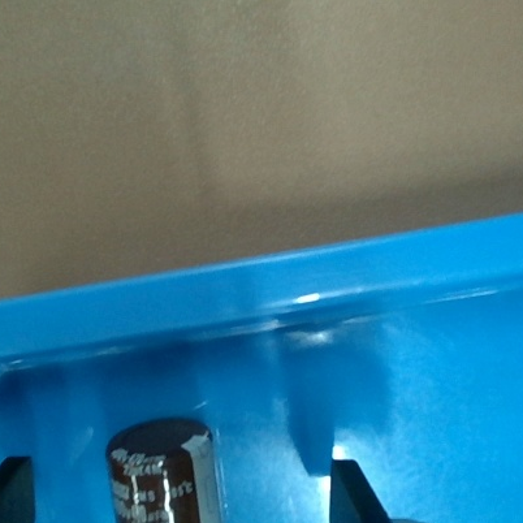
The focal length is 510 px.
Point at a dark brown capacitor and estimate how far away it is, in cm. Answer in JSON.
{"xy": [161, 459], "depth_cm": 12.8}
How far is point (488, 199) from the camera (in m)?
0.145
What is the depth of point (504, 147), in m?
0.143
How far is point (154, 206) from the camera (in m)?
0.147
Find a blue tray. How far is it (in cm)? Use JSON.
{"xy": [450, 358], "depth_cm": 15.0}
